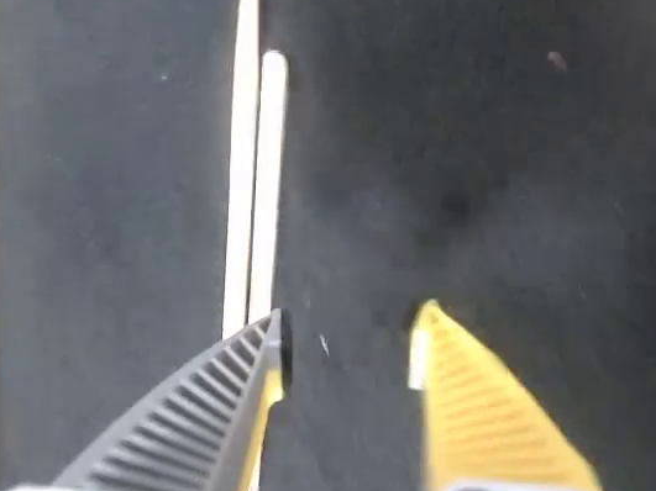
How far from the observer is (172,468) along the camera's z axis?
8.6 cm

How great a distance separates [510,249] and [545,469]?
0.256 feet

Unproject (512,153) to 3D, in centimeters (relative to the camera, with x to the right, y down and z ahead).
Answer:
(4.7, -2.4, 14.4)

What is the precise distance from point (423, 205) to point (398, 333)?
0.04 m

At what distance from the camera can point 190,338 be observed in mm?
171

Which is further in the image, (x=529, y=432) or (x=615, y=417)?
(x=615, y=417)

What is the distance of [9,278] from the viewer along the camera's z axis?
168mm

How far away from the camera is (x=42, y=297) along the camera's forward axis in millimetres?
170

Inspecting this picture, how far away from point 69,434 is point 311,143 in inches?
5.16

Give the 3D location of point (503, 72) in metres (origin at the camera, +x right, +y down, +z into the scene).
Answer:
(0.043, -0.042, 0.137)

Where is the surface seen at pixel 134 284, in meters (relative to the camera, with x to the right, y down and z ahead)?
(-0.058, 0.012, 0.167)

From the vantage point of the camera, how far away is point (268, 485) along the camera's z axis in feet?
0.64

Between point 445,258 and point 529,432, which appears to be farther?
point 445,258

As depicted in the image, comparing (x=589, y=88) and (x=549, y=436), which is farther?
(x=589, y=88)

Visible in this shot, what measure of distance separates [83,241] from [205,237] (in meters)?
0.04

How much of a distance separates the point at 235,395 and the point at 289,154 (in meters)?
0.07

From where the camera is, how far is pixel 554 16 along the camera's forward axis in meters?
0.13

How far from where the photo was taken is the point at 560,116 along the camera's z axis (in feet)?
0.46

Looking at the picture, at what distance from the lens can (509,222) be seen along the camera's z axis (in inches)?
5.97

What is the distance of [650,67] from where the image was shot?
134 millimetres

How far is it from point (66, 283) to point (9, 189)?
0.03 m
